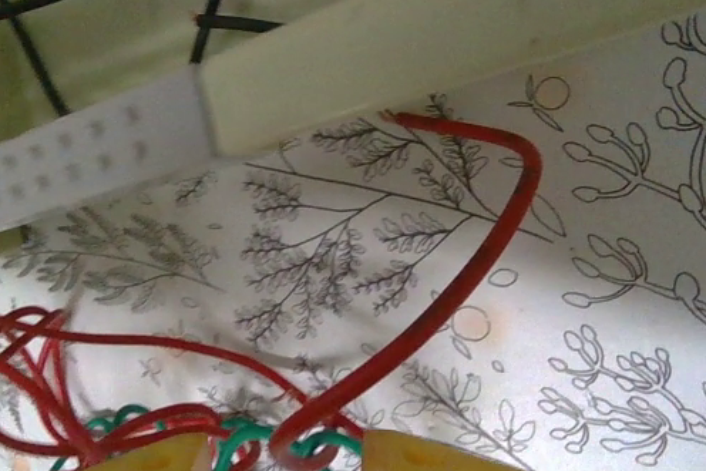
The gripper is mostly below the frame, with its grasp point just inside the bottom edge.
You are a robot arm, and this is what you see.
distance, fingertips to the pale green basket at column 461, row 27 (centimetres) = 7
